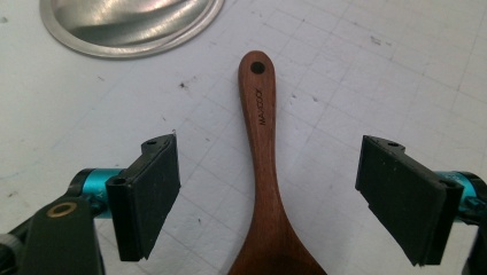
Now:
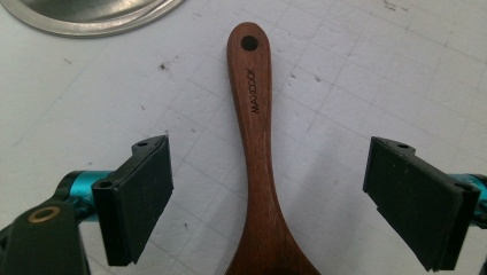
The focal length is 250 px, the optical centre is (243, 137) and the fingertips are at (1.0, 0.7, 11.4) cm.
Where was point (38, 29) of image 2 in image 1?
[78, 51]
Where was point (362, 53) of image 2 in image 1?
[353, 79]
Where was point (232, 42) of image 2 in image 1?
[243, 67]
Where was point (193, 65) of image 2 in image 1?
[209, 85]
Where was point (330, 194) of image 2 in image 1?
[325, 196]
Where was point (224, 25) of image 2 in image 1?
[236, 53]
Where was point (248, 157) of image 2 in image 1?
[256, 161]
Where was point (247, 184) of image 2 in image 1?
[254, 186]
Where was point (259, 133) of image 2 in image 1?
[265, 141]
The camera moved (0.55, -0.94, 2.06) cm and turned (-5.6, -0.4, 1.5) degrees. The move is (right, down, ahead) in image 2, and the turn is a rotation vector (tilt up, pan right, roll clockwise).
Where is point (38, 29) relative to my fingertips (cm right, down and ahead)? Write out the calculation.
Match in image 1: (78, 51)
Lens distortion: small
With the camera's turn undone = (78, 51) rotated by (5.6, 0.4, -1.5) degrees = (72, 28)
Disparity in x = 72 - 38 = 34 px
Pixels from centre = 72 - 243 = -171 px
Depth = (focal length * move right - pixels from centre * move ahead) / disparity = (250 * 0.55 - (-171) * 2.06) / 34 = (137.5 - (-352.26)) / 34 = 489.76 / 34 = 14.4 cm
Right of the camera = (x - centre x) * depth / focal length = (38 - 243) * 14.4 / 250 = -11.8 cm
Down from the camera = (y - centre y) * depth / focal length = (29 - 137) * 14.4 / 250 = -6.2 cm
Offset = (right, down, depth) - fingertips = (-11.8, -6.2, 14.4) - (1.0, 0.7, 11.4) = (-12.8, -6.9, 3.0) cm
Between the fingers? no
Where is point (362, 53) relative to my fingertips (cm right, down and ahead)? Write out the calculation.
Match in image 1: (353, 79)
Lens distortion: small
With the camera's turn undone = (353, 79) rotated by (5.6, 0.4, -1.5) degrees = (356, 49)
Disparity in x = 356 - 362 = -6 px, too small to triangulate
Depth: about 14.8 cm
Right of the camera = (x - centre x) * depth / focal length = (362 - 243) * 14.8 / 250 = 7.0 cm
Down from the camera = (y - centre y) * depth / focal length = (53 - 137) * 14.8 / 250 = -5.0 cm
Offset = (right, down, depth) - fingertips = (7.0, -5.0, 14.8) - (1.0, 0.7, 11.4) = (6.0, -5.7, 3.4) cm
Between the fingers? no
